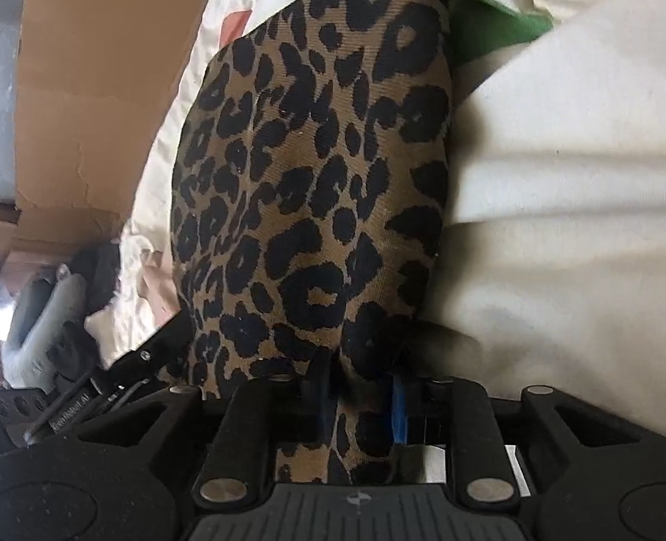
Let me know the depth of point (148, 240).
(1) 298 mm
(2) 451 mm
(2) 451 mm
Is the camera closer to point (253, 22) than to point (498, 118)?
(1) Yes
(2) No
(2) No
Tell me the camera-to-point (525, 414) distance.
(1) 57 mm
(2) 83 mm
(2) 83 mm
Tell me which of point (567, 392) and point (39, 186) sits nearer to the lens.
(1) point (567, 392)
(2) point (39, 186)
(1) point (567, 392)
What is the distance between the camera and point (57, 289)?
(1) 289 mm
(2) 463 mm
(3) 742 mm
(3) 742 mm
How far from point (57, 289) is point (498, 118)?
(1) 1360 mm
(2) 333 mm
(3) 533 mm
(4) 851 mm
(4) 851 mm
